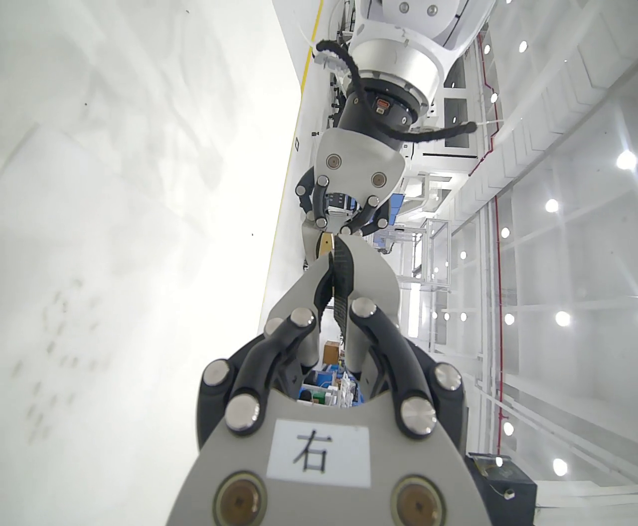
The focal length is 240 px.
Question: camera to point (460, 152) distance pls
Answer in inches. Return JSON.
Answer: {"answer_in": 241.3}

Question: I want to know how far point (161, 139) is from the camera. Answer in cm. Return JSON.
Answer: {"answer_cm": 23.8}

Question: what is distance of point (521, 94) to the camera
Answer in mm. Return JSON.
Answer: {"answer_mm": 4291}

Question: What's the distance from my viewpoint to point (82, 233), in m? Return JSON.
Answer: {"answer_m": 0.176}

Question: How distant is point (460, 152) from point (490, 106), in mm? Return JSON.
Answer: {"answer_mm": 1197}

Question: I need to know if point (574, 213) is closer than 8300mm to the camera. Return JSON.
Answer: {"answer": true}

